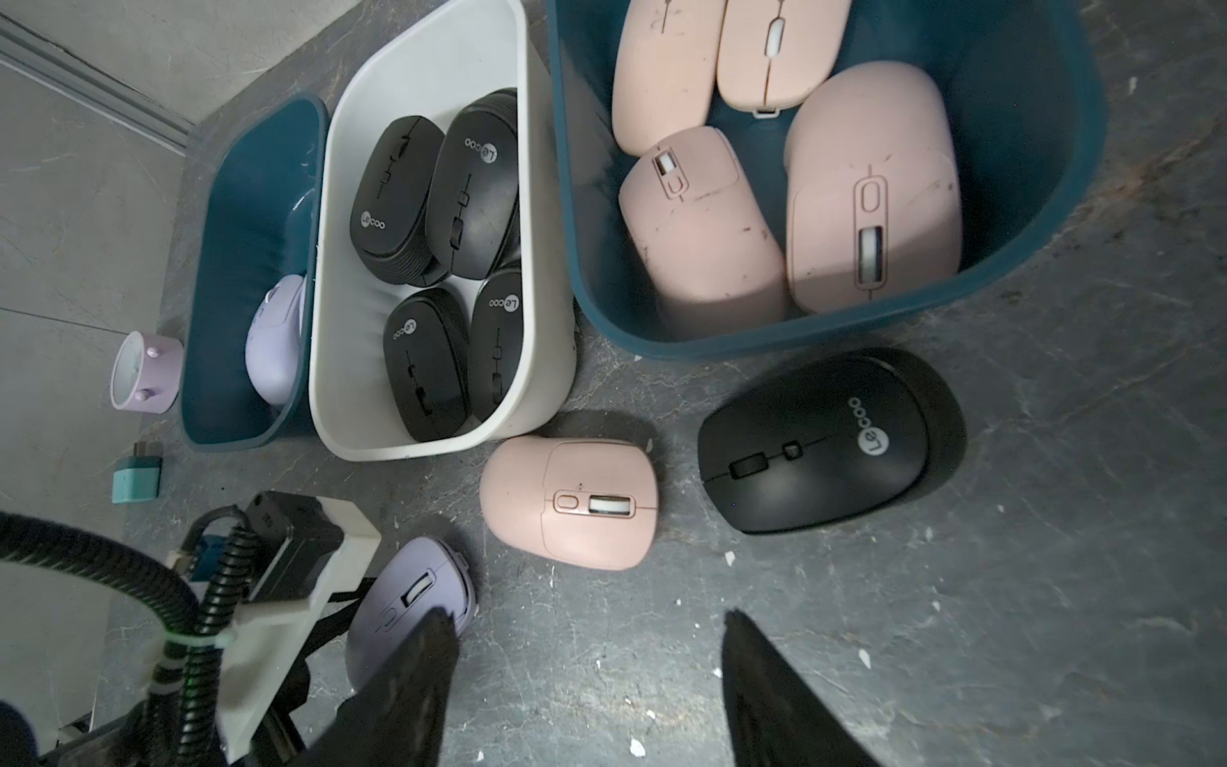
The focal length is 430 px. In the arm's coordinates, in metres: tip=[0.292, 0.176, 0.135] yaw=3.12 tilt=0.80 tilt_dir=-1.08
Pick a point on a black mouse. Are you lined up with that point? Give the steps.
Black mouse: pixel (841, 438)
Spot straight below the gripper: (713, 552)
Offset right in the image ~ 0.056 m
Offset up in the image ~ 0.045 m
Image right, in the arm's axes = (cos(yaw), sin(yaw)) = (cos(3.12), sin(3.12)) = (-1.000, 0.022)
Image up, in the arm's axes = (-sin(yaw), cos(yaw)) = (-0.022, -1.000)
Move = offset right * image right + offset up * image up = 0.056 * (-1.000, 0.022) + 0.045 * (-0.022, -1.000) = (-0.057, -0.044) m
New position = tip + move = (0.292, 0.176) + (-0.057, -0.044) = (0.235, 0.132) m
Distance to move = sqrt((-0.057)**2 + (-0.044)**2) = 0.072 m
Lined up (within 0.02 m)? 0.072 >= 0.02, so no
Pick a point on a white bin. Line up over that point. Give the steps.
White bin: pixel (466, 52)
Spot straight below the gripper: (713, 552)
Offset right in the image ~ -0.126 m
Offset up in the image ~ 0.275 m
Image right, in the arm's axes = (cos(yaw), sin(yaw)) = (cos(3.12), sin(3.12)) = (-1.000, 0.022)
Image up, in the arm's axes = (-sin(yaw), cos(yaw)) = (-0.022, -1.000)
Move = offset right * image right + offset up * image up = -0.126 * (-1.000, 0.022) + 0.275 * (-0.022, -1.000) = (0.120, -0.278) m
New position = tip + move = (0.292, 0.176) + (0.120, -0.278) = (0.412, -0.102) m
Distance to move = sqrt(0.120**2 + (-0.278)**2) = 0.303 m
Lined up before moving (within 0.02 m)? 0.303 >= 0.02, so no
